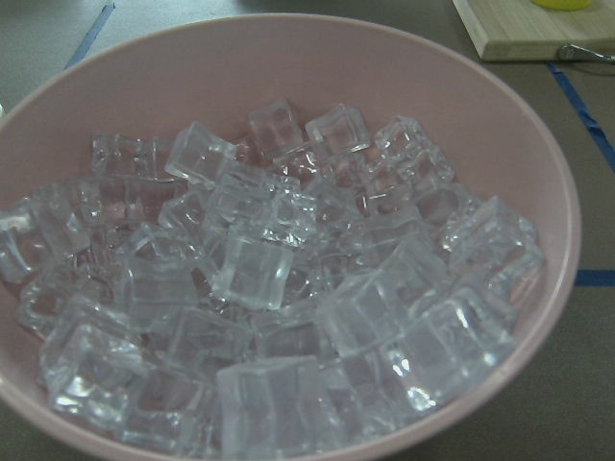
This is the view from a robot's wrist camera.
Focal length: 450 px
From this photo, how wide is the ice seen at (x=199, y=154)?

approximately 2.4 centimeters

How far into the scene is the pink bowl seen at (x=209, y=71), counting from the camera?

approximately 21.9 centimeters

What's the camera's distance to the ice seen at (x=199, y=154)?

approximately 20.7 centimeters

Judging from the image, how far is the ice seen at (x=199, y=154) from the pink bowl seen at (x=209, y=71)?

approximately 4.4 centimeters

